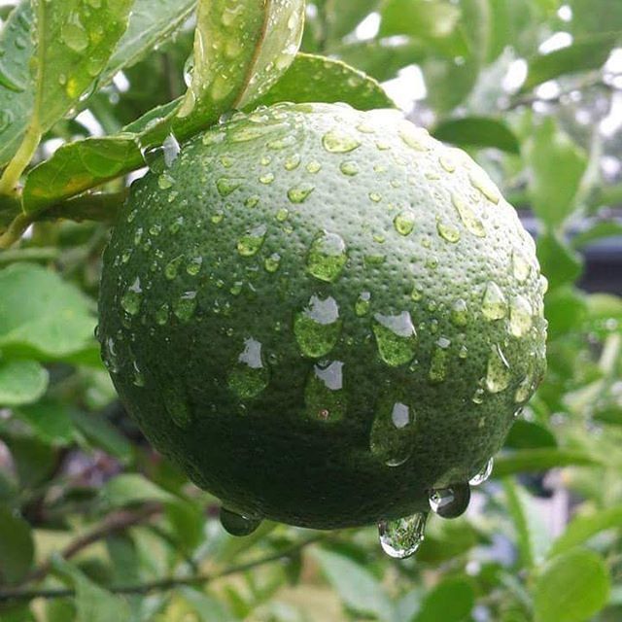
Input: From where this photo was taken, how far away is the droplet falling from fruit near (402, 535)?
Output: 18.7 centimetres
Input: How far from the camera would you say the green leaf near (327, 85) is?
Output: 18.5 centimetres
Input: How far does the camera sit from the water droplet near (318, 327)?
Output: 15.9 centimetres
Input: Estimate how far from the lens the large water droplet near (393, 432) is.
Output: 16.2 centimetres
Input: Estimate how far from the lens the citrus fruit near (321, 314) is.
Output: 15.9 centimetres
Input: Let me know the depth of point (160, 140).
Output: 16.7 centimetres
Input: What's the camera's distance to point (324, 178)?
Output: 16.3 centimetres
